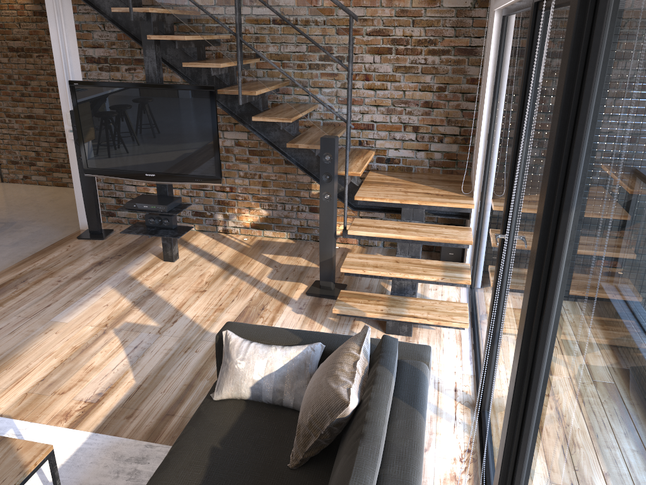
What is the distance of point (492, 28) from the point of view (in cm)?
387

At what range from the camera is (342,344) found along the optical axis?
2.53 meters

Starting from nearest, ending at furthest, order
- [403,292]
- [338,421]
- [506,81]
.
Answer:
[338,421]
[506,81]
[403,292]

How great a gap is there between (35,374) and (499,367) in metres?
2.61

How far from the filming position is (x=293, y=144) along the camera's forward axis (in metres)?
4.18

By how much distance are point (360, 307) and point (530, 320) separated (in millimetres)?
2089

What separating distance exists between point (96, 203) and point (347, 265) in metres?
2.81

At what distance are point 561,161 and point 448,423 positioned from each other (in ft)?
6.02

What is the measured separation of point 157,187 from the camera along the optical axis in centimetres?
465

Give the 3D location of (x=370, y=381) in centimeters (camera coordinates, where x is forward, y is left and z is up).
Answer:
(213, -18, -50)

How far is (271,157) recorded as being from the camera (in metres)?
5.20

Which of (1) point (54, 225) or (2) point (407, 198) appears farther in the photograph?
(1) point (54, 225)

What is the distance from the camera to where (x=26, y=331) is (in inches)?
147

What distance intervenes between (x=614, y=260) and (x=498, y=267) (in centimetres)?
165

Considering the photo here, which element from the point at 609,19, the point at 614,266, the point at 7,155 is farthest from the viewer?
the point at 7,155

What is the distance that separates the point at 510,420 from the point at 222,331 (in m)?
1.32

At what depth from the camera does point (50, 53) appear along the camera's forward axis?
7.18 m

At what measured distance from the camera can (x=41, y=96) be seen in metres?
7.43

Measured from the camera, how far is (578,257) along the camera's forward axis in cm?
135

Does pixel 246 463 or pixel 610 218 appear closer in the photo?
pixel 610 218

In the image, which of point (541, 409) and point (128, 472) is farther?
point (128, 472)

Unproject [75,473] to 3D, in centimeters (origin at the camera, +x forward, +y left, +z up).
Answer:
(256, 113, -101)

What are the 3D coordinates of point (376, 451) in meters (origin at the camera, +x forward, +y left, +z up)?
(1.76, -0.17, -0.63)
